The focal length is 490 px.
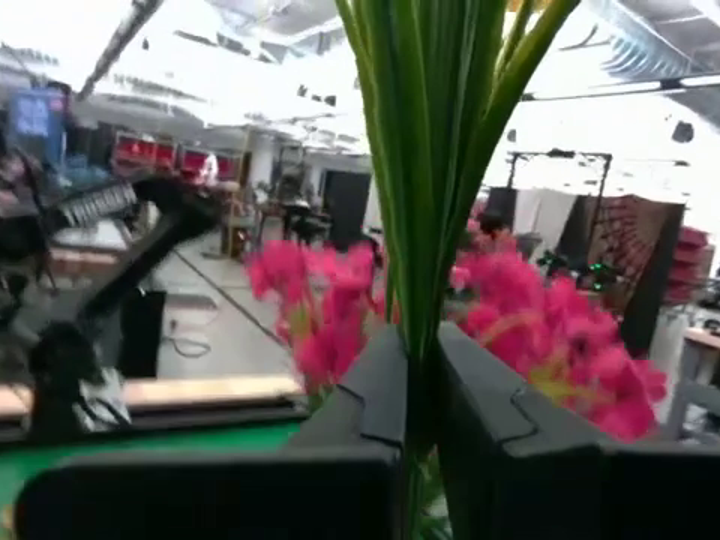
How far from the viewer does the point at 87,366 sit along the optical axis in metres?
0.610

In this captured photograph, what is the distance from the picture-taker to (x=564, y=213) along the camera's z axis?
4.197 m

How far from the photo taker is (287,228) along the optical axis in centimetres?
489.6

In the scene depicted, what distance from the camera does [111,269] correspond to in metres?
0.646

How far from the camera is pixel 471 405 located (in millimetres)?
68

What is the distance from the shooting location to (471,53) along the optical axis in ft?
0.281

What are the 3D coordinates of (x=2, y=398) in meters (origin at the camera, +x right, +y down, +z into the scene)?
(-0.502, 0.180, 0.673)

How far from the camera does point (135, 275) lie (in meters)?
0.653

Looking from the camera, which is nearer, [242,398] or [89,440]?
[89,440]

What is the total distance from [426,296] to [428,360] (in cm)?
1.2

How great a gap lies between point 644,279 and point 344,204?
281.5 cm

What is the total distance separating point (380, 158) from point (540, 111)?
15.660 ft

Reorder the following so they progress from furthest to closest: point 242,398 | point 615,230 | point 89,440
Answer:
point 615,230
point 242,398
point 89,440

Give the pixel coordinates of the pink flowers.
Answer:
(329, 306)

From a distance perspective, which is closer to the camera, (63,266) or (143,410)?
(143,410)

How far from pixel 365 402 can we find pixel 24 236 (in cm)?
56.2

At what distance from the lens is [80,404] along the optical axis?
24.39 inches

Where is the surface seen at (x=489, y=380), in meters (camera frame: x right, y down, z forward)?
(0.020, 0.017, 0.076)
